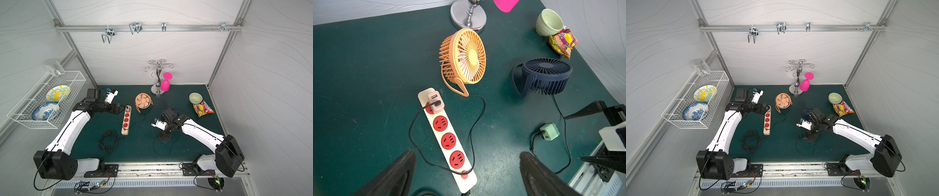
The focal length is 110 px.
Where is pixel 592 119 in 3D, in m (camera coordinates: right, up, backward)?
(0.513, -0.092, -0.448)

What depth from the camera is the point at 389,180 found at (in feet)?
0.22

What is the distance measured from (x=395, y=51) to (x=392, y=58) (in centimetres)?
2.5

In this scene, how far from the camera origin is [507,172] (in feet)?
1.00

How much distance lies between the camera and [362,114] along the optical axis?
10.31 inches

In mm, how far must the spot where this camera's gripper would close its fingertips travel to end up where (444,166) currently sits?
220

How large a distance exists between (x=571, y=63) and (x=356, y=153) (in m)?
0.82

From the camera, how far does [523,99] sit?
389mm

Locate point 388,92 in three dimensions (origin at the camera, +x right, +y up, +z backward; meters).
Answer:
(-0.209, 0.006, -0.289)

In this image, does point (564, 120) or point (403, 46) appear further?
point (564, 120)

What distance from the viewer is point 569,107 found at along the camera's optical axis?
0.43 meters

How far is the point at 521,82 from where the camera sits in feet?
1.34

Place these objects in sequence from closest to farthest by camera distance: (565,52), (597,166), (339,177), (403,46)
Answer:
(339,177), (403,46), (597,166), (565,52)

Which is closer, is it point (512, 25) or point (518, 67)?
point (518, 67)

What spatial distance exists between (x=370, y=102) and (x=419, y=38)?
22.6 centimetres

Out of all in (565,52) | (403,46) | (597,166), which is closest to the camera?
(403,46)

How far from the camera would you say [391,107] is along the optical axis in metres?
0.28

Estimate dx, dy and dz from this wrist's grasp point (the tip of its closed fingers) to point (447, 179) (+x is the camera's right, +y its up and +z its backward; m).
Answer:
(-0.050, -0.142, -0.171)

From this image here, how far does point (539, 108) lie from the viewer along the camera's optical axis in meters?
0.40

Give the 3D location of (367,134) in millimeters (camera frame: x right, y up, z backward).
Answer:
(-234, -85, -253)

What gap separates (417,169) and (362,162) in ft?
0.38

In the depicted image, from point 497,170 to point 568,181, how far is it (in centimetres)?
24.8

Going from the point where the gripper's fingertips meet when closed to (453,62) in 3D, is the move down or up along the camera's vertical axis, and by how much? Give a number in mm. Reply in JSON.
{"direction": "up", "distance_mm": 116}

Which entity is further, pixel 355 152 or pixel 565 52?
pixel 565 52

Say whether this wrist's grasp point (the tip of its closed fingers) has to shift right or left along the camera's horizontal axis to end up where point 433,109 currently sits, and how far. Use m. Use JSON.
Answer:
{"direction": "left", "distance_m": 0.073}

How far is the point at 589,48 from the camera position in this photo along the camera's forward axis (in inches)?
21.67

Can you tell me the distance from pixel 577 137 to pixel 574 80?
0.24m
